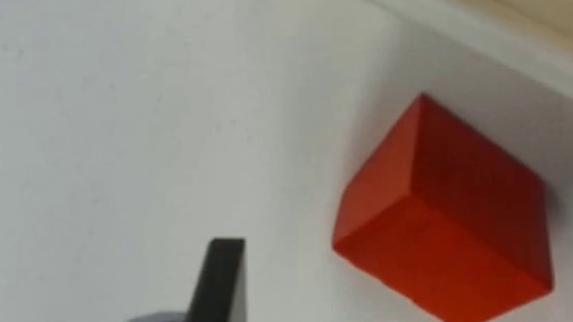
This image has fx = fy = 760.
how far away is the counter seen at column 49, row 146 from the camera in this shot
Options: 7.6 inches | 3.3 inches | 5.0 inches
Answer: 7.6 inches
Would you mind estimating how wide the red cube is?
Options: 3.9 inches | 2.0 inches | 7.4 inches | 1.1 inches
Answer: 2.0 inches
Find the distance between the counter and the red cube seen at column 444, row 214.
Options: 4.0 inches | 6.6 inches
Answer: 4.0 inches
